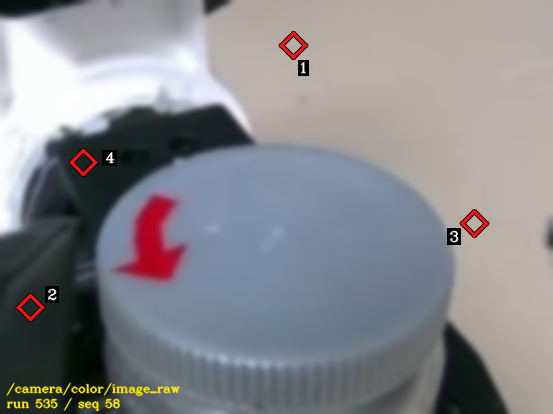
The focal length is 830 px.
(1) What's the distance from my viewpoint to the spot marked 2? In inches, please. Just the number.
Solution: 4.1
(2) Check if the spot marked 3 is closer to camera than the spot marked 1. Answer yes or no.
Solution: Yes.
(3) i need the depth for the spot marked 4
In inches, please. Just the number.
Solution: 7.0
